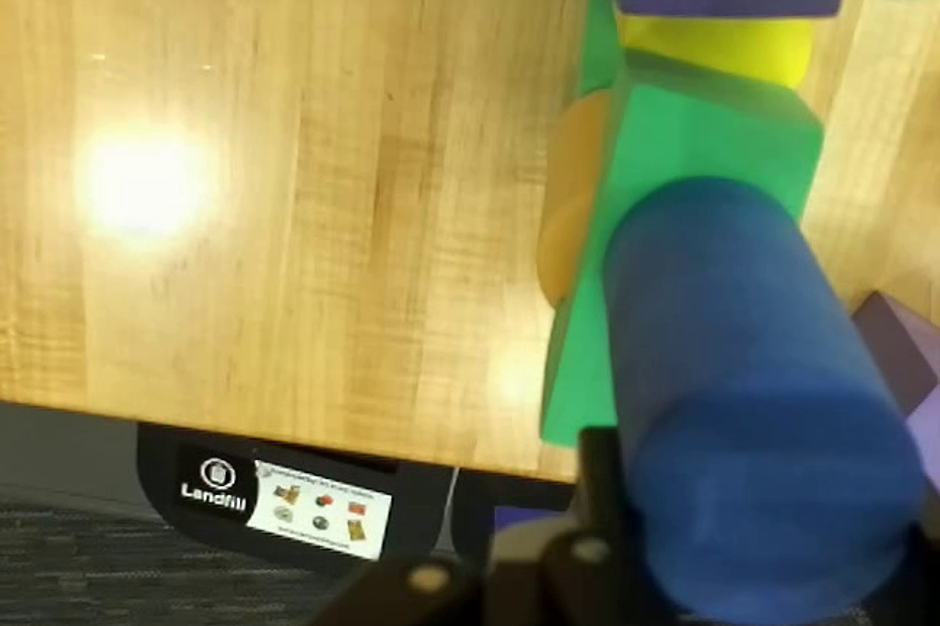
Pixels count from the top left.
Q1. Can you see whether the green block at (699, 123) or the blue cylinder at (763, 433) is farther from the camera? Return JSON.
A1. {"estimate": "green block"}

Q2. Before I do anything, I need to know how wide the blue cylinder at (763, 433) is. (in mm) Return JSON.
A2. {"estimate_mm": 35}

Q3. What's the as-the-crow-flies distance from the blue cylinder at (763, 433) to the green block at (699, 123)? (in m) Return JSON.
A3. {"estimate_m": 0.077}

